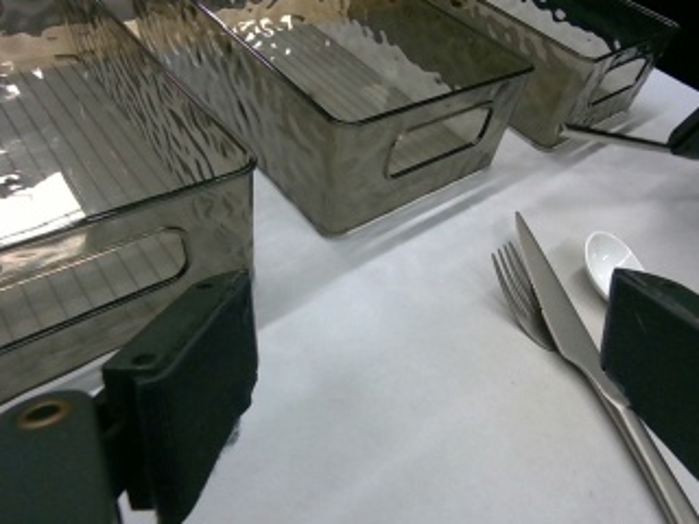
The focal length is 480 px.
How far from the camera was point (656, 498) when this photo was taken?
0.192 m

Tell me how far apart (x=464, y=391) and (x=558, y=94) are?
23.6 centimetres

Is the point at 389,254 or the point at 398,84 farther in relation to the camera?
the point at 398,84

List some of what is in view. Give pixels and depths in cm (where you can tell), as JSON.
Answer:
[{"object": "knife", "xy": [558, 313], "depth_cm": 24.2}, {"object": "chopstick", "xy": [630, 138]}, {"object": "fork", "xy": [520, 289], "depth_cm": 26.0}, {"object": "white spoon", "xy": [610, 256], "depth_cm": 26.6}]

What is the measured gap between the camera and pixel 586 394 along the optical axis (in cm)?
22.4

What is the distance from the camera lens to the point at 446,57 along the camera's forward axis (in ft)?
1.102

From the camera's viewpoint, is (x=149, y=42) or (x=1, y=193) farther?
(x=149, y=42)

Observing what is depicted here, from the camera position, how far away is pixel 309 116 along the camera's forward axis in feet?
0.759

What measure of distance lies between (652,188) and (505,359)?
0.220m

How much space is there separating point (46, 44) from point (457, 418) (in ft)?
1.207

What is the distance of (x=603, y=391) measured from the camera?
0.216 metres

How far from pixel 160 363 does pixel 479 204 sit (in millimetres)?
273

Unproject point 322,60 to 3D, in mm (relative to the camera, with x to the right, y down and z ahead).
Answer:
(-22, -173, 407)

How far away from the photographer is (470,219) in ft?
0.979

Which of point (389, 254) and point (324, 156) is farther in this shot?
point (389, 254)

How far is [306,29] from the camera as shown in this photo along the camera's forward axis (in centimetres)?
44.1

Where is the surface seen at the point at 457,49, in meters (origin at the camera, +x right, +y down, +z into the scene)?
(0.076, -0.149, 0.325)

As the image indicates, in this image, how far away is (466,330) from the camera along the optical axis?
0.793 ft
